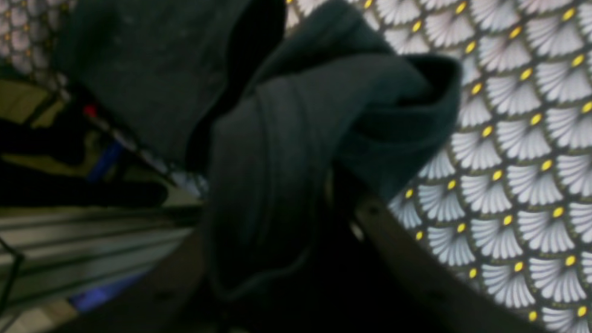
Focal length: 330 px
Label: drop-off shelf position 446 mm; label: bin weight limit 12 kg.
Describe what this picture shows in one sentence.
Dark, crumpled fabric is seen close up over a surface with a repeating white fan pattern and yellow dots, with blurry dark and pale shapes at the left.
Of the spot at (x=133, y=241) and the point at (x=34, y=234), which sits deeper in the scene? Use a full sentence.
Between the spot at (x=133, y=241) and the point at (x=34, y=234), the greater distance from the camera belongs to the spot at (x=133, y=241).
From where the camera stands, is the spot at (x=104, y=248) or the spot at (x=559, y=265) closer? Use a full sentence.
Between the spot at (x=104, y=248) and the spot at (x=559, y=265), the one closer to the camera is the spot at (x=559, y=265).
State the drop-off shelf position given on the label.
The drop-off shelf position is 446 mm.
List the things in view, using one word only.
Fabric
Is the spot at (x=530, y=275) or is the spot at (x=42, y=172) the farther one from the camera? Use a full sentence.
Checking the spot at (x=530, y=275) against the spot at (x=42, y=172), the farther from the camera turns out to be the spot at (x=42, y=172).
